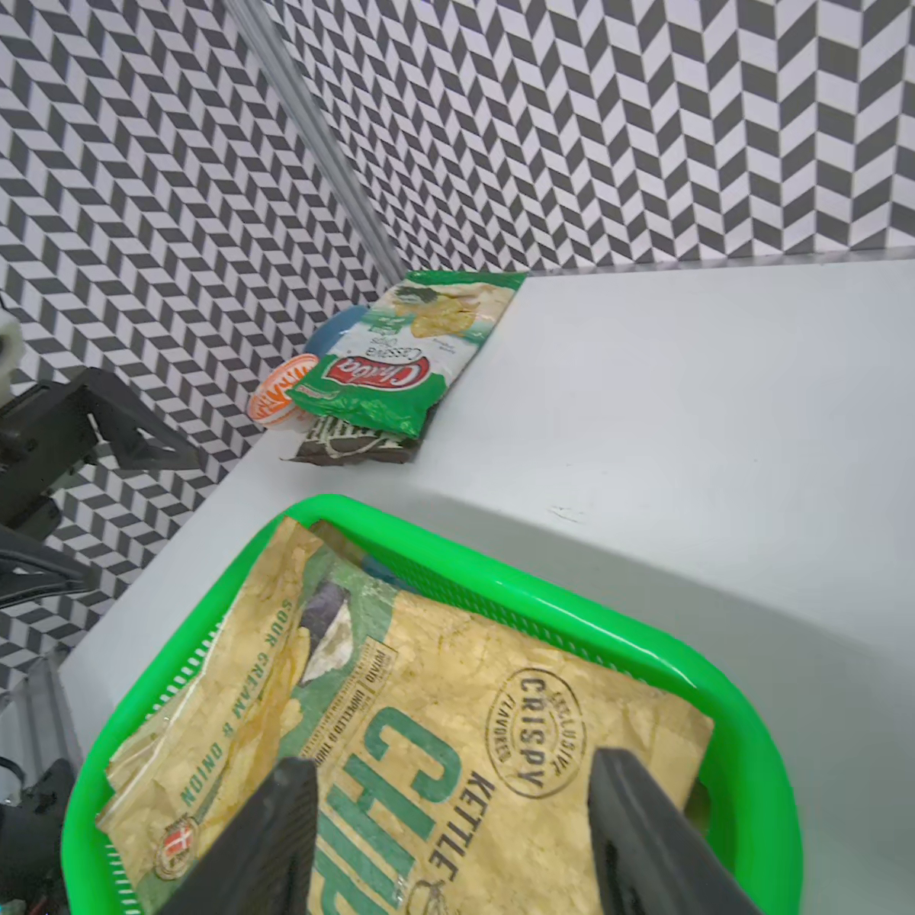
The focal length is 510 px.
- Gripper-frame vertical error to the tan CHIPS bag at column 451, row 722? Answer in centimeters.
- Move the gripper 10.8 centimeters down.
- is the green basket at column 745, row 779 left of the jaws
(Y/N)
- N
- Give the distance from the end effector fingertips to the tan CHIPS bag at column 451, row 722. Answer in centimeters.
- The tan CHIPS bag at column 451, row 722 is 14.7 centimeters away.
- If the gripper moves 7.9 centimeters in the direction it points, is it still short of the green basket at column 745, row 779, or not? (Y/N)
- N
